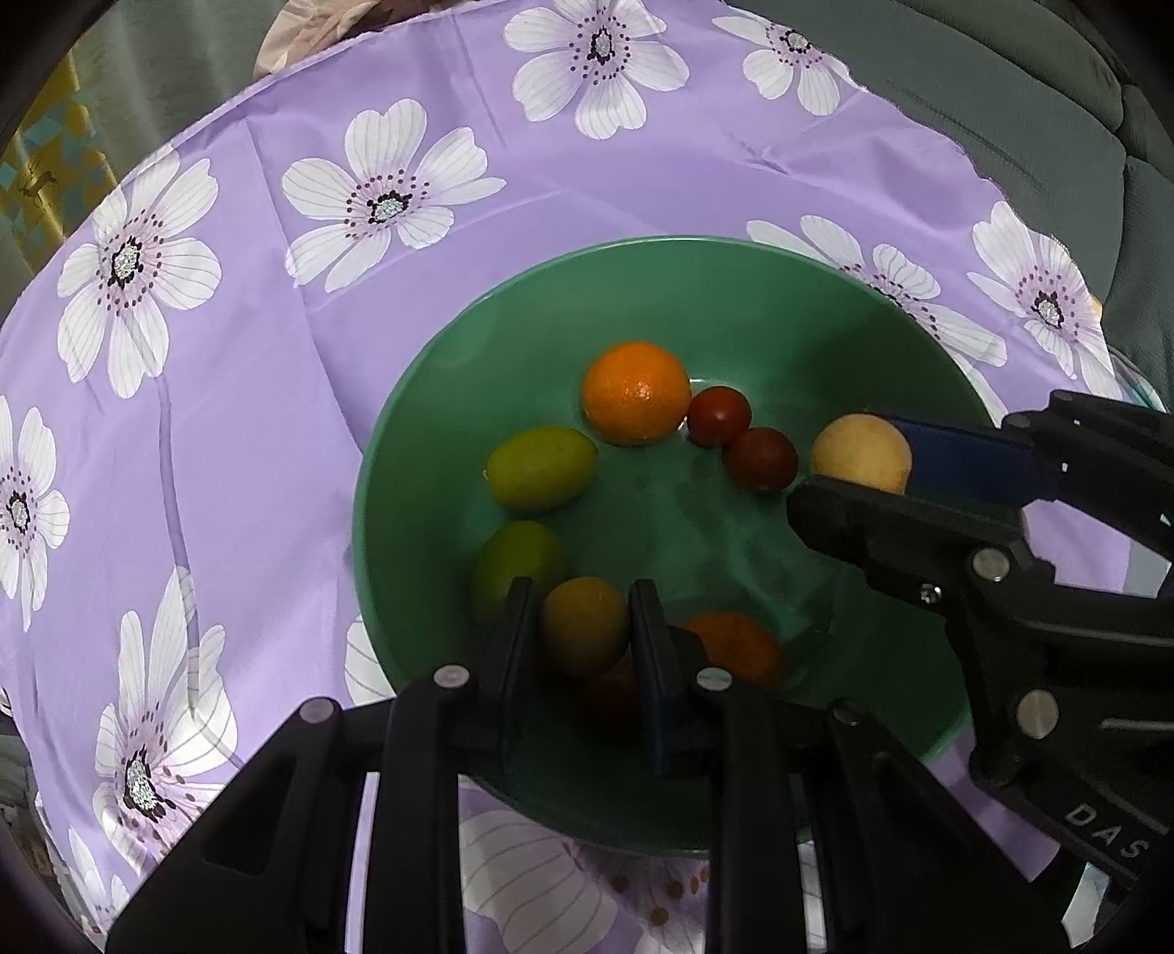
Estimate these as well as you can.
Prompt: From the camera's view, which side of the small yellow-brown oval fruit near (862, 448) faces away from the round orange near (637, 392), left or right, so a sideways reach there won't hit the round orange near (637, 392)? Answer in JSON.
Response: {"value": "right"}

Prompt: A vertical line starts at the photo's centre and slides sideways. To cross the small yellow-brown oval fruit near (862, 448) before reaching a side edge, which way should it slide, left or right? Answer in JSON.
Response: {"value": "right"}

